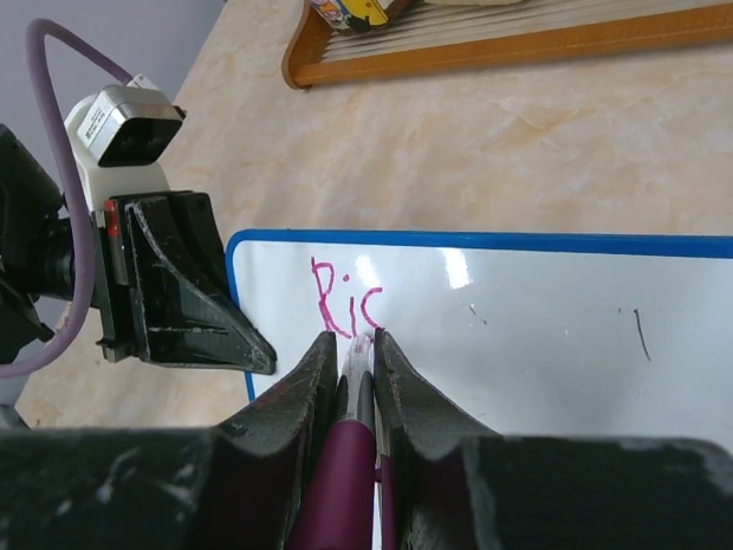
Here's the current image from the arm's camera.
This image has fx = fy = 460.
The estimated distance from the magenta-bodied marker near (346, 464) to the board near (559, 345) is eleven centimetres.
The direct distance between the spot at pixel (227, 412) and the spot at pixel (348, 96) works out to thirty-three centimetres.
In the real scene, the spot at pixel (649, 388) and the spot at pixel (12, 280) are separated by thirty-six centimetres, point to point.
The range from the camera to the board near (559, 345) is seventeen centimetres.
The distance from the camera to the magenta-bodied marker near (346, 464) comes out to eight centimetres.
